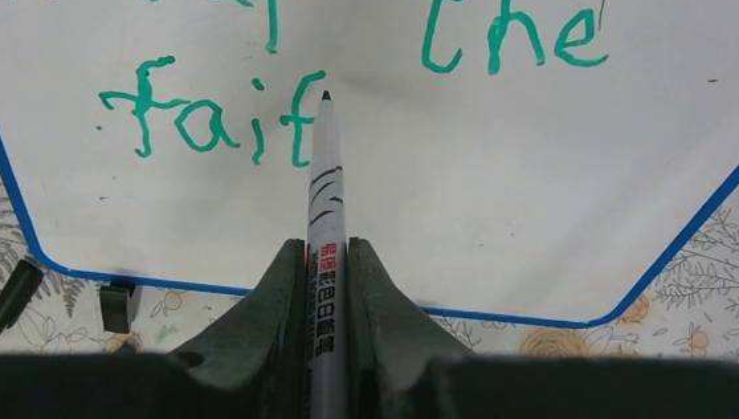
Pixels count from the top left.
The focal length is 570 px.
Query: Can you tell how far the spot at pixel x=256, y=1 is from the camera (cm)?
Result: 17.7 cm
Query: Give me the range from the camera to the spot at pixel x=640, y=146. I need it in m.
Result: 0.226 m
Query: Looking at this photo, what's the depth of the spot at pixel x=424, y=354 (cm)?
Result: 7.8 cm
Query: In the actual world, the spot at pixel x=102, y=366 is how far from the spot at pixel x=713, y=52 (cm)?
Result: 21.7 cm
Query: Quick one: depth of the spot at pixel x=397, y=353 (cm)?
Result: 7.7 cm
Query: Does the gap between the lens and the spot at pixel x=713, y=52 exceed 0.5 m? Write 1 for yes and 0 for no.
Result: 0
